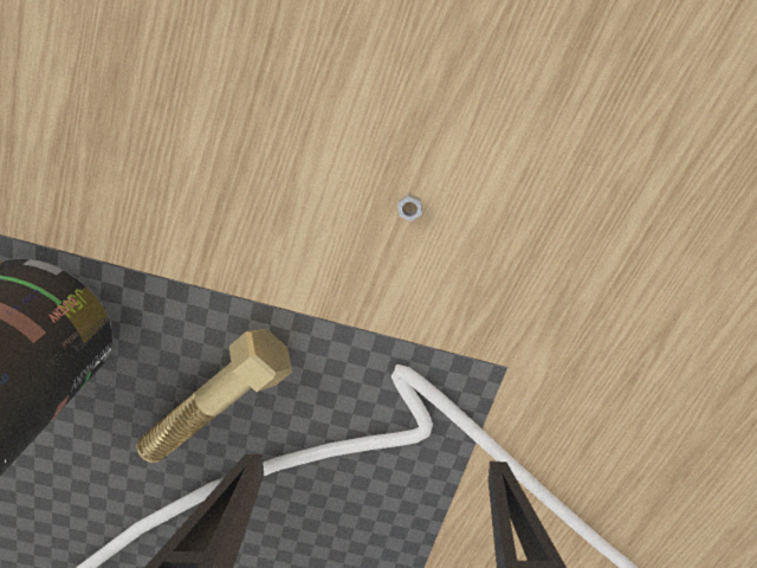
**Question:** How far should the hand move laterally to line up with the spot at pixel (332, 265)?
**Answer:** 3.3 centimeters to the left

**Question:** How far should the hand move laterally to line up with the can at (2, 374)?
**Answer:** 14.3 centimeters to the left

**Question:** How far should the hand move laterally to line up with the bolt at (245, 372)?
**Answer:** 7.1 centimeters to the left

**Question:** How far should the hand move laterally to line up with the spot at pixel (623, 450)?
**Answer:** 11.3 centimeters to the right

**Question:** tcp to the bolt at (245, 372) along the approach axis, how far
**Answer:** 12.1 centimeters

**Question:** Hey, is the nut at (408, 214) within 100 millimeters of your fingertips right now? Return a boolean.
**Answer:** false

